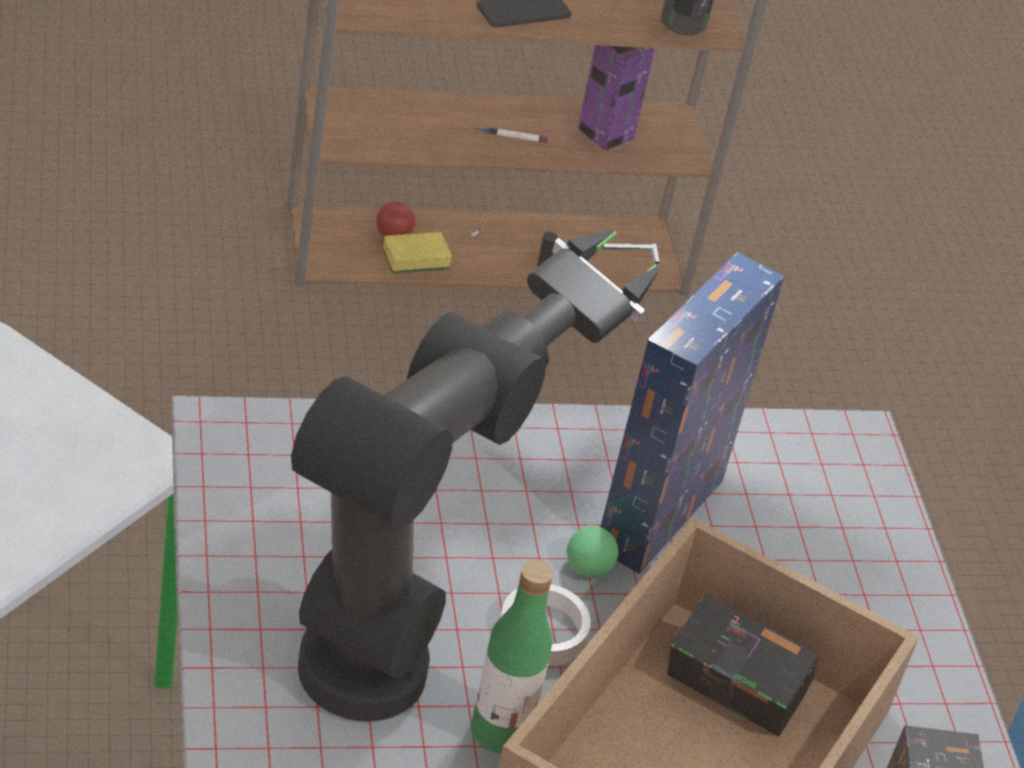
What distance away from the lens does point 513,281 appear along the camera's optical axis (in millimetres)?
4190

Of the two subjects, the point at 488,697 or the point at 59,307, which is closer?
the point at 488,697

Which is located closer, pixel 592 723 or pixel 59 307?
pixel 592 723

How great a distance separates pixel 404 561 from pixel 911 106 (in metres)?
2.98

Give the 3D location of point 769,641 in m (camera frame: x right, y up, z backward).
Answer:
(0.259, -0.259, -2.295)

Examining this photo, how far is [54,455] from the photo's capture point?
3049 mm

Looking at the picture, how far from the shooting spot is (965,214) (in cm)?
457.7

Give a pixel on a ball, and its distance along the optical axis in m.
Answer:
(592, 551), 2.399 m

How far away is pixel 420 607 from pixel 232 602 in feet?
0.83

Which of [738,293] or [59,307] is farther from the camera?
[59,307]

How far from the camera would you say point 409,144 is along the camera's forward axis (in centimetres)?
399.8

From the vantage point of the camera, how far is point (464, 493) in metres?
2.50

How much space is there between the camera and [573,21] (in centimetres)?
387.3

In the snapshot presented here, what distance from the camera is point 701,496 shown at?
252.4 cm

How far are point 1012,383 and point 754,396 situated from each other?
0.51 meters

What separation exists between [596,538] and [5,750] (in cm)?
122.2

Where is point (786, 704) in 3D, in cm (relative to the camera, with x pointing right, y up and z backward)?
(27.1, -31.7, -225.6)

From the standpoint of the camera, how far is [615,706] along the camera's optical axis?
2.30m
